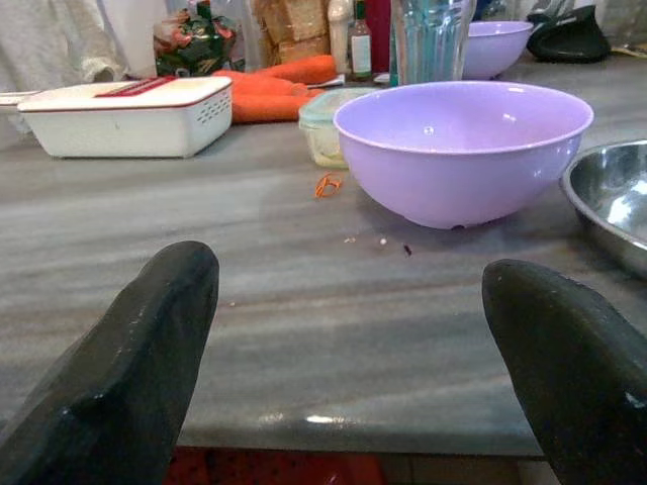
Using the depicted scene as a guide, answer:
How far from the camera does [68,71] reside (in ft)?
2.429

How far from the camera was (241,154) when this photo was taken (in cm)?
39.8

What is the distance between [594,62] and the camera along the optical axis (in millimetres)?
594

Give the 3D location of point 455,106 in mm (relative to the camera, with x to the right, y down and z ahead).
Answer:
(91, -96, 290)

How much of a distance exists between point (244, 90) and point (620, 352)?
0.503 meters

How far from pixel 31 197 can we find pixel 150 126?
4.65 inches

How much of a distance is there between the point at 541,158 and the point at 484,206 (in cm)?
3.4

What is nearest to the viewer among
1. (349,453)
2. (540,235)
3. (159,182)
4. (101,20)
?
(349,453)

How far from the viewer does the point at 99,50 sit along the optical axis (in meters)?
0.736

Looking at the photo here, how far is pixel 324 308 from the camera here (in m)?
0.198

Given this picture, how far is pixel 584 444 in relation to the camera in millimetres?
66

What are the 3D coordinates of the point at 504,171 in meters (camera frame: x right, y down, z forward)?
(0.081, -0.033, 0.187)

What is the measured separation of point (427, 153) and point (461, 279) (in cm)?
6.5

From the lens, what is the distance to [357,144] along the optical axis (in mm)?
210

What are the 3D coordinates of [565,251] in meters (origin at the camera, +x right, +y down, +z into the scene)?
(0.123, 0.004, 0.212)

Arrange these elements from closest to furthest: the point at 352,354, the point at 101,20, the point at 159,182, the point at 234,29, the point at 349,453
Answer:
the point at 349,453, the point at 352,354, the point at 159,182, the point at 234,29, the point at 101,20

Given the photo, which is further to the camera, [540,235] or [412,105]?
[412,105]

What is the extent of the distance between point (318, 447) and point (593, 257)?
161mm

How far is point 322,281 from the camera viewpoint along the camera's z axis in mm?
215

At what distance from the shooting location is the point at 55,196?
1.163 feet

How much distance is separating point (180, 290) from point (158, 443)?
2.6 centimetres

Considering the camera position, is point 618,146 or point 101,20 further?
point 101,20

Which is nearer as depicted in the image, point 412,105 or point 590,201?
point 590,201
